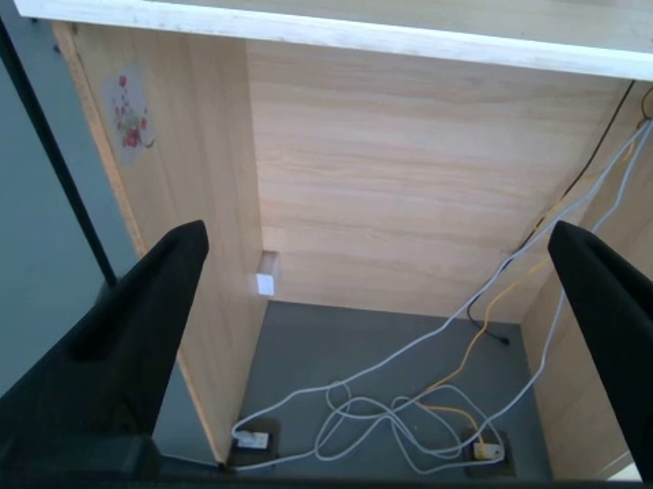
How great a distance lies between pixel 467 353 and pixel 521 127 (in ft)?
2.094

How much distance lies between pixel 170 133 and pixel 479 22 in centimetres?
36.5

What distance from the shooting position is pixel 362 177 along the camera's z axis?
100.2 cm

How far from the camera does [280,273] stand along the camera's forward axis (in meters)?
1.242

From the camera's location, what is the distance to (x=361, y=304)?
131.1 centimetres

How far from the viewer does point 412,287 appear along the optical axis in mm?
1237

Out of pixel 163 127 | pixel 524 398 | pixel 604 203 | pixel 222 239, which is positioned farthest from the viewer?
pixel 524 398

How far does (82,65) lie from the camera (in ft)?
1.128

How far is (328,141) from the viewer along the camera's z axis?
37.25 inches

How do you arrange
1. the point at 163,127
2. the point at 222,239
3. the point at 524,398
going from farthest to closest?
the point at 524,398 → the point at 222,239 → the point at 163,127

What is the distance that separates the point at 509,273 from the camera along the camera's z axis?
116.1 centimetres

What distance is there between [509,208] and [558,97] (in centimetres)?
27.1

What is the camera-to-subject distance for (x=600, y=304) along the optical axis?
0.344ft

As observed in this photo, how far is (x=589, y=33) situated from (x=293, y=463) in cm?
102.3

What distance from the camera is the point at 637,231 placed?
0.831 meters

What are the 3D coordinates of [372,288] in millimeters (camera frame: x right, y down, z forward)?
(130, 125, 1257)

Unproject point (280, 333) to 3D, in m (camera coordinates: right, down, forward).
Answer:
(-0.123, 0.248, 1.255)

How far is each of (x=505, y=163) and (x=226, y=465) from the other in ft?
2.969

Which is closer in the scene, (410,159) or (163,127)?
(163,127)

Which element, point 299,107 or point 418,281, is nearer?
point 299,107

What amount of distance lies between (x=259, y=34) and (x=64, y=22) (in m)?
0.134

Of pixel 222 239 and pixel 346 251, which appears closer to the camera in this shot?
pixel 222 239

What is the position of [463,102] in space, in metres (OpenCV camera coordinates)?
(0.263, -0.271, 0.859)
